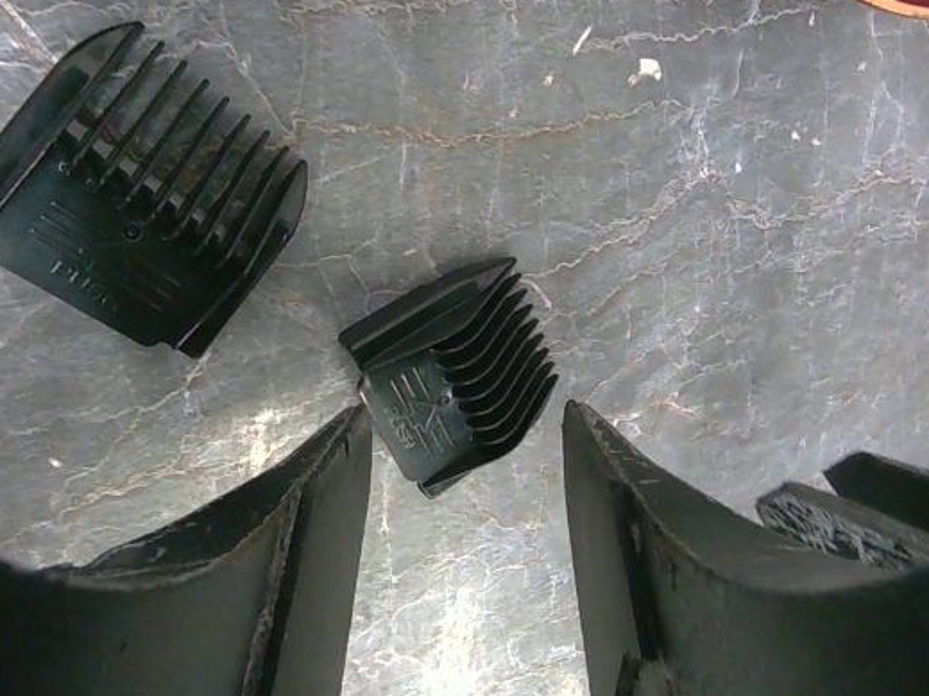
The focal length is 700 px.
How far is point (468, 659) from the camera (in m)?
0.216
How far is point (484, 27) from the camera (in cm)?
15.8
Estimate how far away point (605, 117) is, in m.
0.181
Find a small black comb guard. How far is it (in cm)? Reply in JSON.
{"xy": [151, 249], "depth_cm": 12.7}
